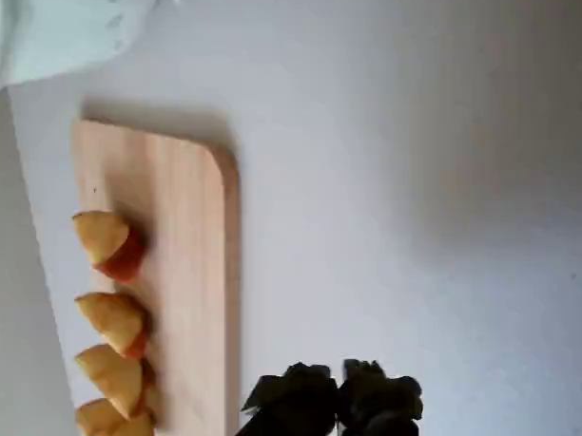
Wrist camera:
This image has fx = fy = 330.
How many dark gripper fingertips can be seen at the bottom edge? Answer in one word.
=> Two
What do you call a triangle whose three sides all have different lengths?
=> A scalene triangle
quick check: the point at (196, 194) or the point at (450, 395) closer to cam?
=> the point at (450, 395)
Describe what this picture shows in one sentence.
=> A blurry view of a pale grey surface with a light wooden board at the left holding a row of yellow and red pieces that look like fruit wedges, a whitish object at the top left, and dark gripper fingertips at the bottom.
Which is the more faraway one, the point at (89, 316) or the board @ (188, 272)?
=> the point at (89, 316)
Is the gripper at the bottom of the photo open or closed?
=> Closed, or very nearly
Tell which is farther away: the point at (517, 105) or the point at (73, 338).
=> the point at (73, 338)
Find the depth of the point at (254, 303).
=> about 12.4 cm
